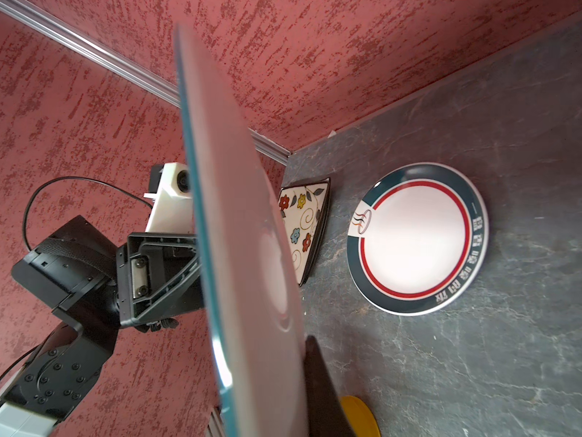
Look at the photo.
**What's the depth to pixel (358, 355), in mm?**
About 370 mm.

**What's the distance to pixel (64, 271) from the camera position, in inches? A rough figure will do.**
I'd estimate 9 in.

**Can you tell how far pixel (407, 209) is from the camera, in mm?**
Somewhere near 366 mm.

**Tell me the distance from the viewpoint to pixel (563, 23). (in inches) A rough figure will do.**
11 in from the camera.

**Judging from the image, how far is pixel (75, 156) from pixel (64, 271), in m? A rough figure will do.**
Straight line: 0.45 m.

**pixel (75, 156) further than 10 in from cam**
yes

